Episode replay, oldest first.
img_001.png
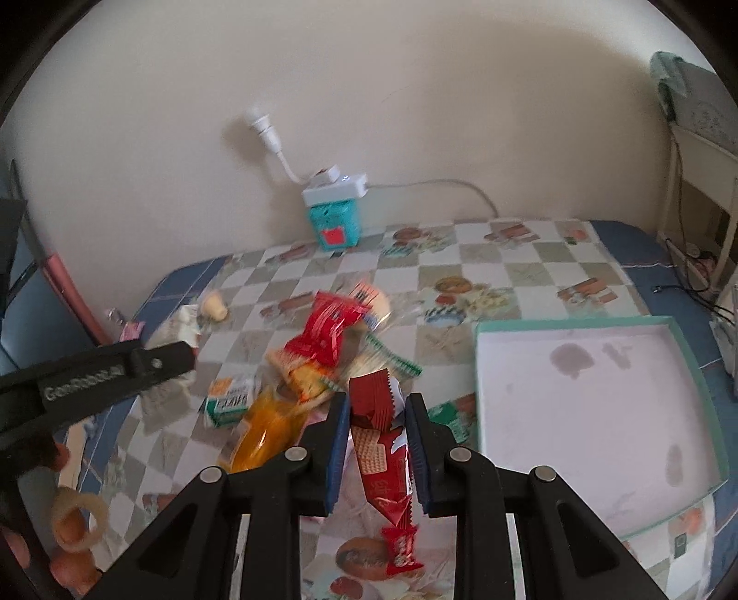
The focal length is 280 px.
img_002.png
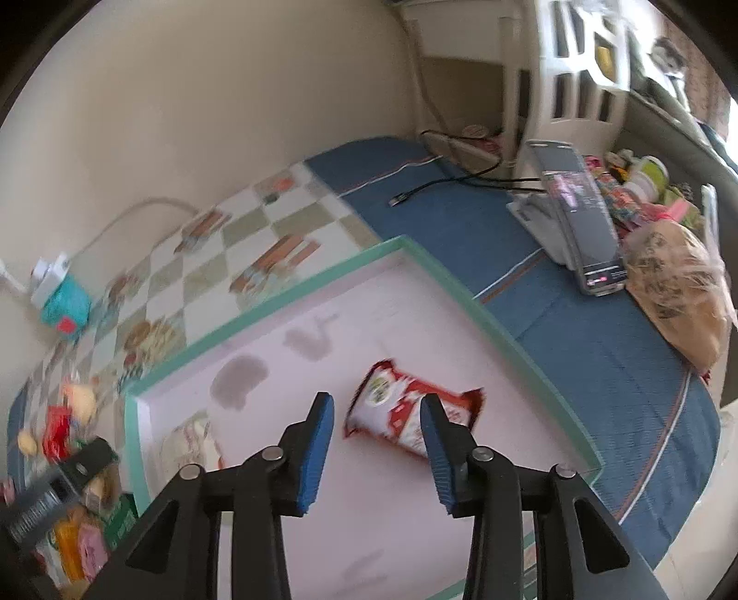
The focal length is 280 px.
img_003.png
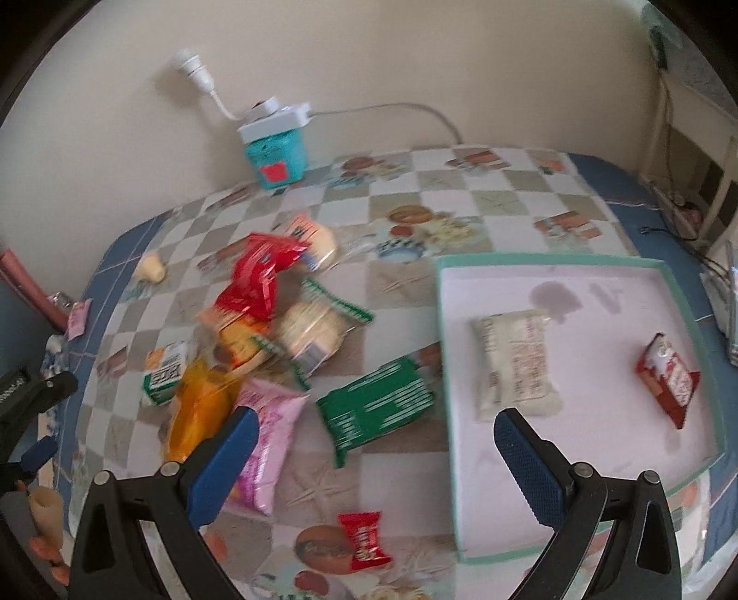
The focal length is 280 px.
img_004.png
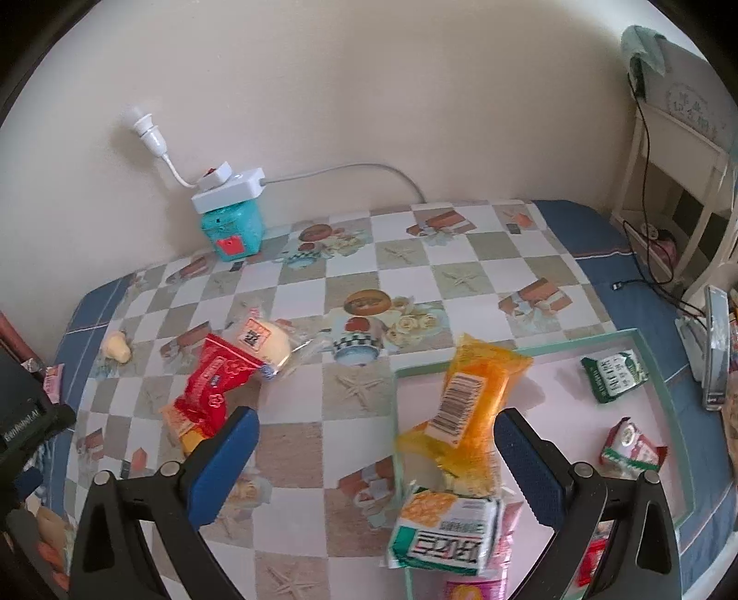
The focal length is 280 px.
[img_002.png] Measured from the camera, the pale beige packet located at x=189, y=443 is 159 mm away.
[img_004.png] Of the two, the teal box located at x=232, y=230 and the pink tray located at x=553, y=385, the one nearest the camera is the pink tray.
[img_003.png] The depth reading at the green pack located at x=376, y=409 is 179 mm.
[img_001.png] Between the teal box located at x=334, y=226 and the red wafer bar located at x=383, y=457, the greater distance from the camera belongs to the teal box.
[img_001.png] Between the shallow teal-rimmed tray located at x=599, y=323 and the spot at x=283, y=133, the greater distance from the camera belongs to the spot at x=283, y=133.
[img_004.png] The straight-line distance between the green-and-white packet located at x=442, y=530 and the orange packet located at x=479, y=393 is 93 mm.
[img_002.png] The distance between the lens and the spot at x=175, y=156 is 297 mm.
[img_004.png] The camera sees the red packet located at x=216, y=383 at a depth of 209 mm.
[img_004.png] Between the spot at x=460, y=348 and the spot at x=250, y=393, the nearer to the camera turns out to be the spot at x=460, y=348.
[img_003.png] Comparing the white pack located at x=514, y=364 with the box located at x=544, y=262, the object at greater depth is the box.
